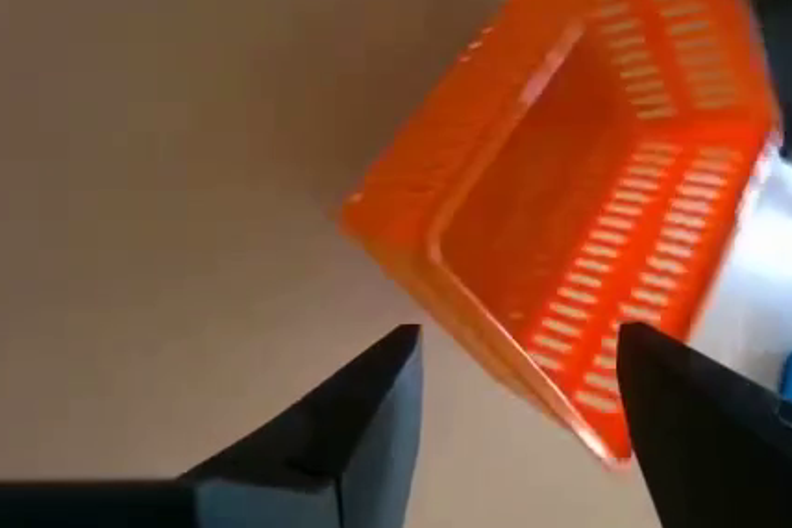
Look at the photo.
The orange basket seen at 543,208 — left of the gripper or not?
no
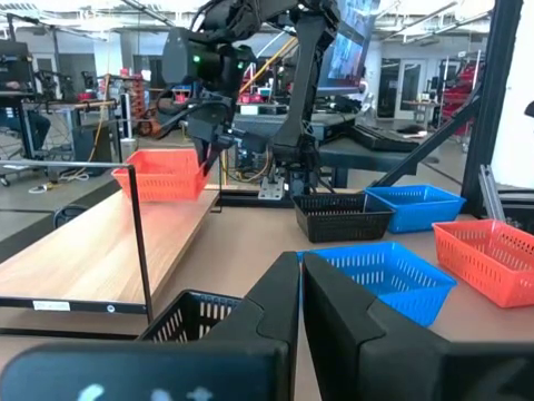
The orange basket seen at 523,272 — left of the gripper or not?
no
